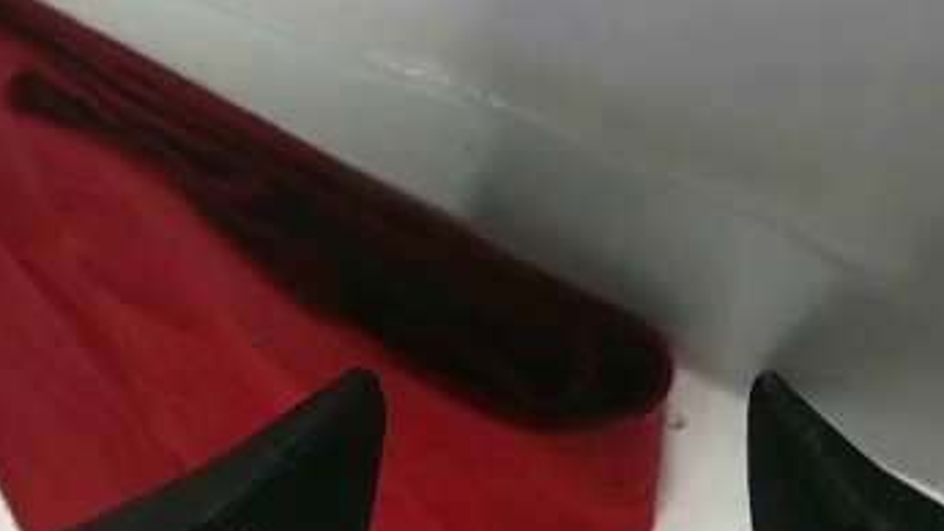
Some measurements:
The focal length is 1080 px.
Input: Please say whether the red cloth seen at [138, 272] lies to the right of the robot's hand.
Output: no
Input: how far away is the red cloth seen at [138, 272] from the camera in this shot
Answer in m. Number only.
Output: 0.206
